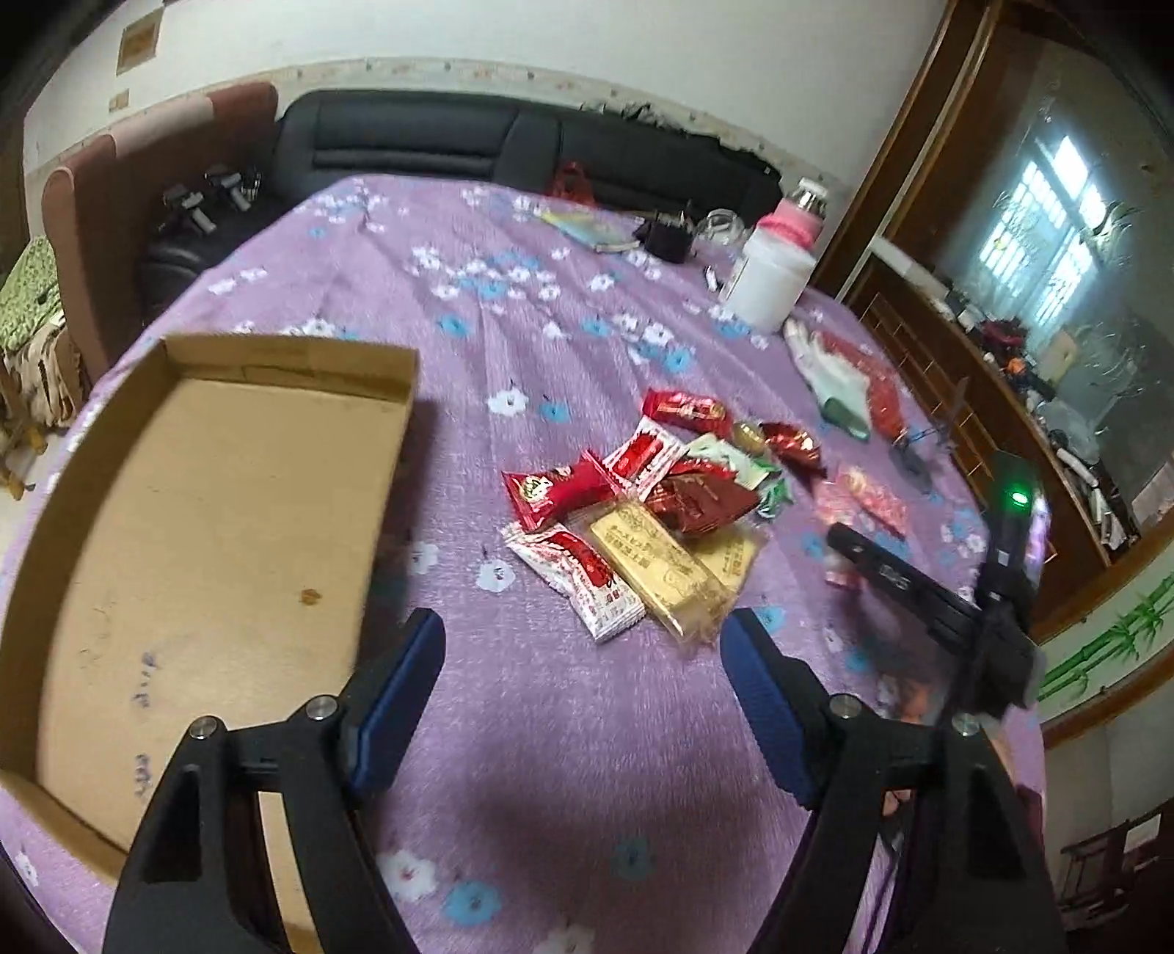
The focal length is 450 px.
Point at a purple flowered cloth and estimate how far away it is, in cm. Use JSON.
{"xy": [580, 796], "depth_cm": 16.3}
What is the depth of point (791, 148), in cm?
124.0
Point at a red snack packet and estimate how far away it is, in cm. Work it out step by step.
Location: (703, 415)
Edge pixels: (643, 401), (732, 421)
Apparent size = sqrt((732 - 643)^2 + (421 - 401)^2) = 91 px
Actual size: about 6.7 cm
Distance from the camera = focal length * actual size / apparent size = 450 * 6.7 / 91 = 33.1 cm
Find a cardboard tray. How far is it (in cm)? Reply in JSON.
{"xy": [226, 488], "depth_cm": 18.9}
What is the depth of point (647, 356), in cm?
36.4
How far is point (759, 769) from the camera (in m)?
0.186
